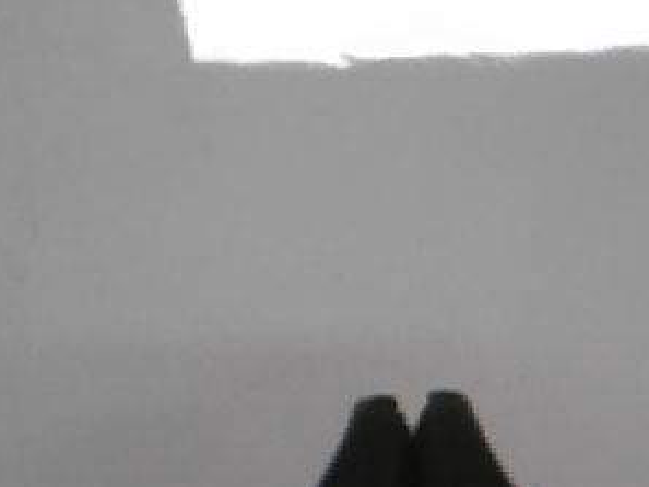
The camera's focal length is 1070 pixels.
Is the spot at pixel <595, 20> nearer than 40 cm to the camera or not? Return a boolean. True
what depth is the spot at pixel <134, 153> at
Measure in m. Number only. 0.211
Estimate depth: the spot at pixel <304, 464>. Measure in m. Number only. 0.193
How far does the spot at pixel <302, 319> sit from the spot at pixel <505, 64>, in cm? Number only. 6.5
